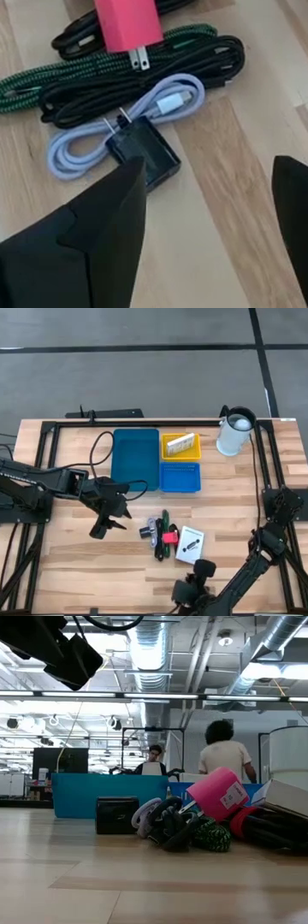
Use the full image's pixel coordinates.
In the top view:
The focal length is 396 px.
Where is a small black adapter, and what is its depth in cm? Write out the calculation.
Position in the image: (139, 146)
Endpoints: (122, 129), (166, 179)
Size in pixels = √((166 − 122)² + (179 − 129)²) = 67 px
Actual size ≈ 4.1 cm
Depth = focal length × actual size / size in pixels = 396 × 4.1 / 67 = 24.2 cm
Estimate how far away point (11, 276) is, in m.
0.036
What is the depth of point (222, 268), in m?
0.245
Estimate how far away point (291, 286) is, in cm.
24.4
